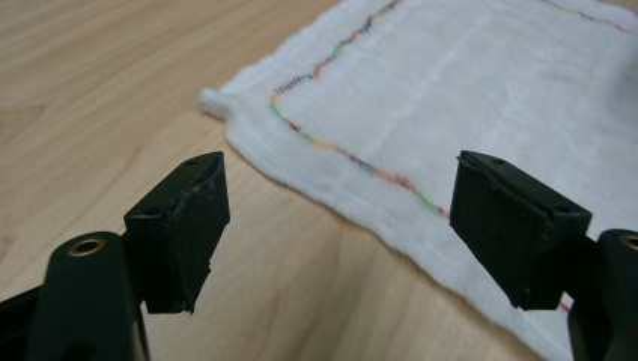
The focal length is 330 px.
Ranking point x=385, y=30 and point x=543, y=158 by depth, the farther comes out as point x=385, y=30.
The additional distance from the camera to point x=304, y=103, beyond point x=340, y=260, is 5 cm.
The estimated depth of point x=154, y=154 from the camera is 17 cm.
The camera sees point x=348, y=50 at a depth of 21 cm.
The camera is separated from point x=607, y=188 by 17 cm.
